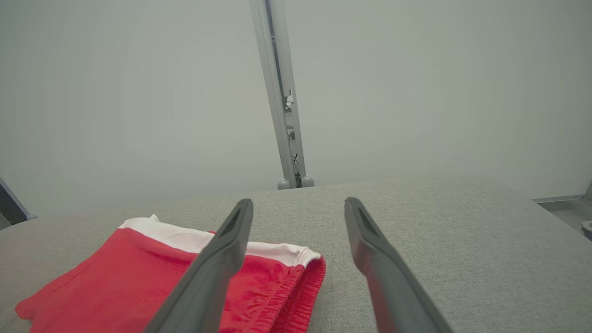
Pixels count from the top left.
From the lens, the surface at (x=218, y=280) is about 70 millimeters away.
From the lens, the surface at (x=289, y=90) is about 613 millimeters away.
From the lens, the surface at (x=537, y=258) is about 223 millimeters away.
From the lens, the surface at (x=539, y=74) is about 544 millimeters away.
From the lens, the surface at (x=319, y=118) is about 639 millimeters away.
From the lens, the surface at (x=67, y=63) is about 582 millimeters away.
